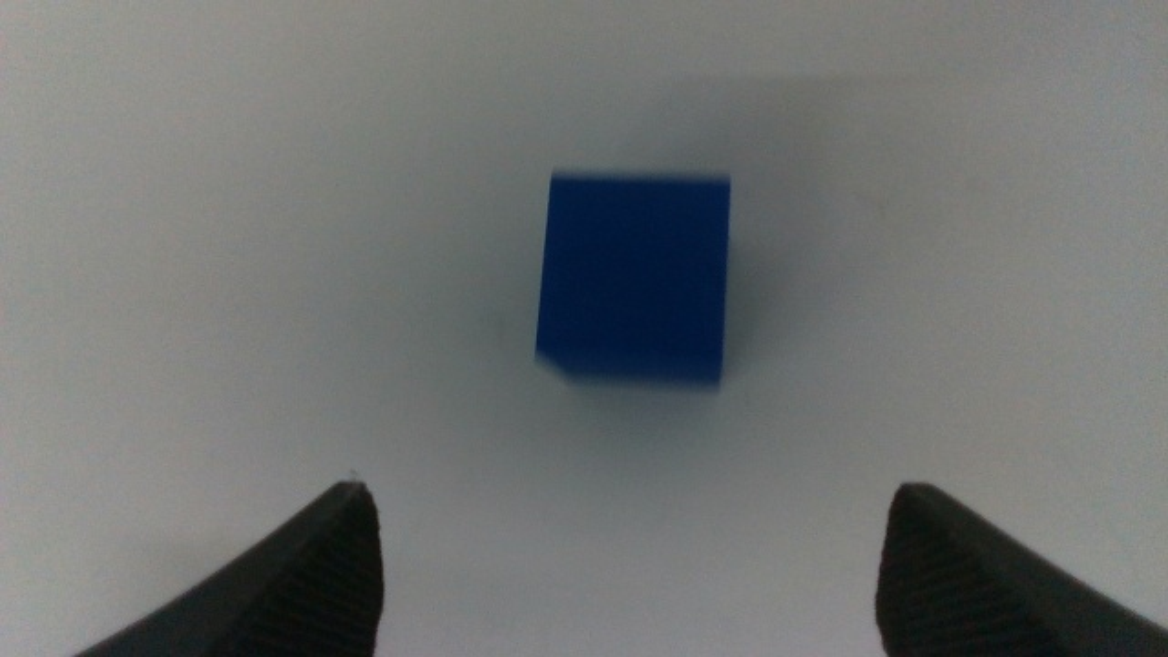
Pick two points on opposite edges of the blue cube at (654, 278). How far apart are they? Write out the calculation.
True size ≈ 4.9 cm
Edges: (542, 271), (726, 283)
Apparent size = √((726 - 542)² + (283 - 271)²) = 184 px
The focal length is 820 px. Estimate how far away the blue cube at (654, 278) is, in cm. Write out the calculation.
Distance from the camera = focal length · true size / apparent size = 820 · 4.9 / 184 = 21.8 cm
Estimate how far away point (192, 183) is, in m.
0.300
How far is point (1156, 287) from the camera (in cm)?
25.0
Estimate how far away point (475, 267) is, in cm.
28.0
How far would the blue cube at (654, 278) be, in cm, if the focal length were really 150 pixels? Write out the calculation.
Distance from the camera = focal length · true size / apparent size = 150 · 4.9 / 184 = 4.0 cm
